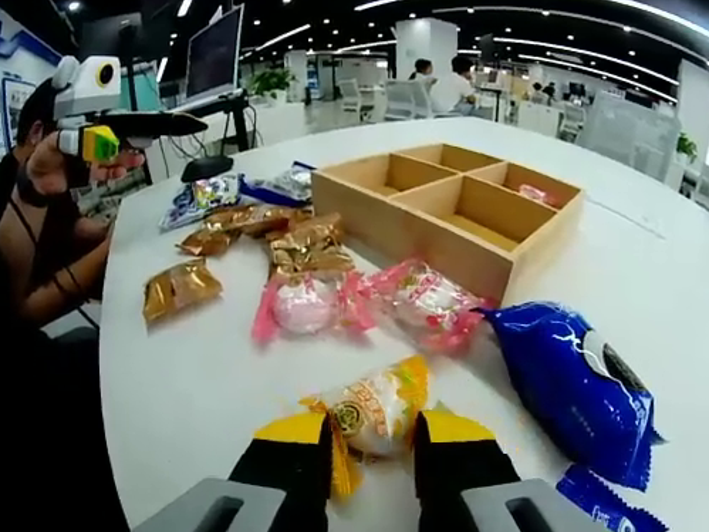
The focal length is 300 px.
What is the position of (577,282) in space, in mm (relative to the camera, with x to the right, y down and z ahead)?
(178, 12, 192)

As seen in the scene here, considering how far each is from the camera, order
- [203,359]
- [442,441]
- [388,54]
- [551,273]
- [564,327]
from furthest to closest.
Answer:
[388,54], [551,273], [203,359], [564,327], [442,441]

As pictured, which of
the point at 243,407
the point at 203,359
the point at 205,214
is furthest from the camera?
the point at 205,214

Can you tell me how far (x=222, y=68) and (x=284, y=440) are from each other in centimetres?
84.4

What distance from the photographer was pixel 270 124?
6.030ft

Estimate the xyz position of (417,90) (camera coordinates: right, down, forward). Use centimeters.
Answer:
(64.0, -190.0, 278.6)

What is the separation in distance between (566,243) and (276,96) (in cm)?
215.2

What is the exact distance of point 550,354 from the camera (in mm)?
103

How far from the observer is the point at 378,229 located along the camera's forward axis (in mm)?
225

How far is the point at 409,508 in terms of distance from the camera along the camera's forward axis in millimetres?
87

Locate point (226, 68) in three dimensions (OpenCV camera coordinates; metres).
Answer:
(-0.335, -0.504, 0.597)

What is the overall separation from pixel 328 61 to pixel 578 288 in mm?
6103

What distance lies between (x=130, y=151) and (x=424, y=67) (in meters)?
3.48

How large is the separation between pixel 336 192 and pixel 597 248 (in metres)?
0.27

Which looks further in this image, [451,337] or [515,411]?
[451,337]

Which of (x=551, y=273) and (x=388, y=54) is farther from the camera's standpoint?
(x=388, y=54)

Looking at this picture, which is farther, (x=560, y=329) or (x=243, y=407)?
(x=243, y=407)

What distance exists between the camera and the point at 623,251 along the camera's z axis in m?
0.23

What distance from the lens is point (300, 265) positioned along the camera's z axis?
212 millimetres

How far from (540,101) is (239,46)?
5.25 metres

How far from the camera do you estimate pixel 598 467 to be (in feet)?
0.22

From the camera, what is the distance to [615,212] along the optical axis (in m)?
0.31

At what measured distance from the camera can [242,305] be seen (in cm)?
19.5
